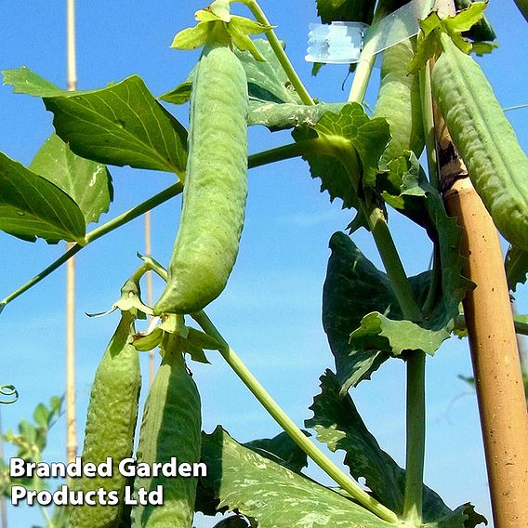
> I'm curious how wide the large green pea pod at (210, 185) is. [m] Reply in plain English.
Best guess: 0.017 meters.
> the plant stem at (414, 361) how wide
[m] Reply in plain English.
Around 0.006 meters across.
> longest dimension the large green pea pod at (210, 185)
[m] Reply in plain English.
About 0.077 meters.
> Is the large green pea pod at (210, 185) farther from the camera than the green leaf at (274, 490), or is it the other way around? Reply in plain English.
The green leaf, I'd say.
> distance from camera to the plant stem at (414, 361) (m)? Reply in plain English.
Close to 0.419 meters.
